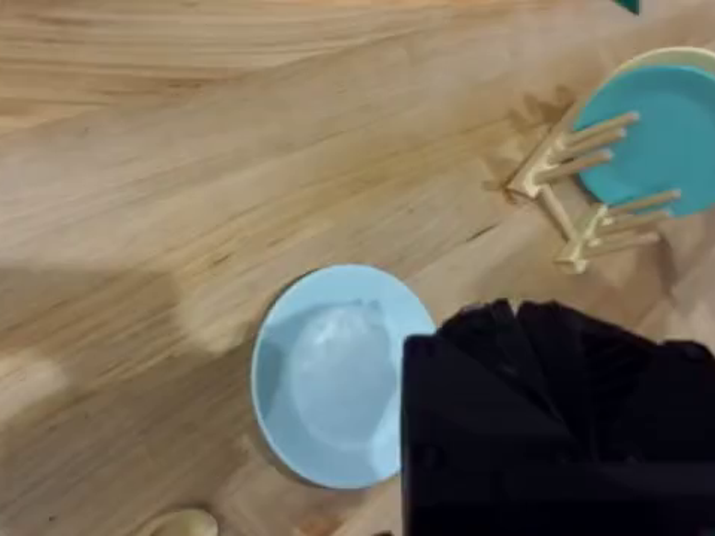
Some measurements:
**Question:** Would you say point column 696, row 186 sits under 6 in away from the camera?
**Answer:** nope

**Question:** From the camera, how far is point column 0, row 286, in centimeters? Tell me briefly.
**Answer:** Point column 0, row 286 lies at roughly 22.1 cm from the camera.

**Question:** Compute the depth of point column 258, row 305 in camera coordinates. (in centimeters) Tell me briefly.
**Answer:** Along the camera's viewing axis, point column 258, row 305 is 27.3 cm out.

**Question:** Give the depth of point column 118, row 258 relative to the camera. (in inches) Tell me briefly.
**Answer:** The distance between the lens and point column 118, row 258 is 9.6 in.

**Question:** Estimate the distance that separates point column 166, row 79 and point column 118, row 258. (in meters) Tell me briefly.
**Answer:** The real-world distance between point column 166, row 79 and point column 118, row 258 is approximately 0.090 m.

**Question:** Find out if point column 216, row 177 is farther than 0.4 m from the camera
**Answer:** nope

